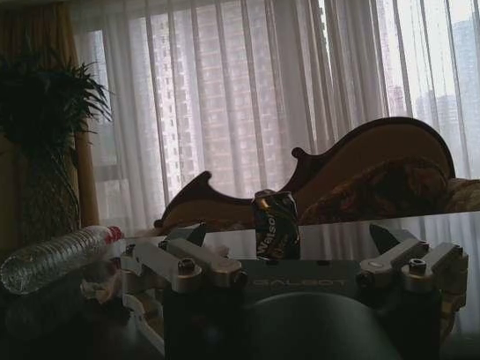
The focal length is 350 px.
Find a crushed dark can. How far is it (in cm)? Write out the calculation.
Pixel: (275, 214)
Edge pixels: (255, 226), (297, 222)
Apparent span = √((297 − 255)² + (226 − 222)²) = 42 px
True span ≈ 5.4 cm
Distance from the camera = focal length × true span ÷ apparent span = 350 × 5.4 ÷ 42 = 45.0 cm
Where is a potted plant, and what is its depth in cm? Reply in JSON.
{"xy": [46, 95], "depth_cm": 188.0}
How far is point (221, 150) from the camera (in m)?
2.566
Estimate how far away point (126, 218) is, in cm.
267.5
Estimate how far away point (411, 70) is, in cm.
239.7
